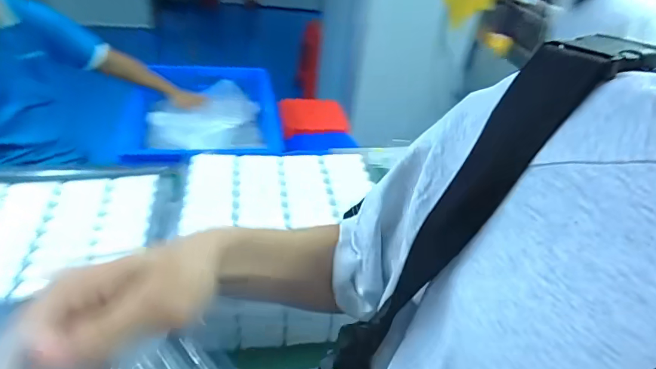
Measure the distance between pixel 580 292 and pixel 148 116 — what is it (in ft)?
4.866

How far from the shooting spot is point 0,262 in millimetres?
618

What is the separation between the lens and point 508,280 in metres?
0.208

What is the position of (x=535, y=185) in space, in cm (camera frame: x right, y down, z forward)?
(9.9, 0.1, 20.2)

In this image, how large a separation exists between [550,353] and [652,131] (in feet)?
0.346

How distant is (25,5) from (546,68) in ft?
5.099

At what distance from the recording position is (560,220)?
19.2 cm

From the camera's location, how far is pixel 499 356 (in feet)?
0.695

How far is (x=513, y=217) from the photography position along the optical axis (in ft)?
0.690

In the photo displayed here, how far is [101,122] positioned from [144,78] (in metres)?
0.263

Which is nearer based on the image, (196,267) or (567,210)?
(567,210)

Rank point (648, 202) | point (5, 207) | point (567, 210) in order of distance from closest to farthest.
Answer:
point (648, 202) < point (567, 210) < point (5, 207)

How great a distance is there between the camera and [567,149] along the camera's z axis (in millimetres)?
194

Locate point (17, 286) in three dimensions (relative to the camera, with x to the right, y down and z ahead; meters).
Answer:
(-0.419, 0.138, 0.569)

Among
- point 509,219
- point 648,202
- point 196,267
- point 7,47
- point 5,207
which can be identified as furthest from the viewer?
point 7,47

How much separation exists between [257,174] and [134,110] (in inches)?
36.45

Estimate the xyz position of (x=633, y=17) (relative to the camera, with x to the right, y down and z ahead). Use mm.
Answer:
(935, -511, 1290)

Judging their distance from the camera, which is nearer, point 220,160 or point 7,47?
point 220,160

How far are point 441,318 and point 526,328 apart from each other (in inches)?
2.26

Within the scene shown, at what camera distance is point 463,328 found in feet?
0.760

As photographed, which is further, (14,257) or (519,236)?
(14,257)

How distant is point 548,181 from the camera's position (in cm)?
19.7

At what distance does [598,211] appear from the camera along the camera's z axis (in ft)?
0.591
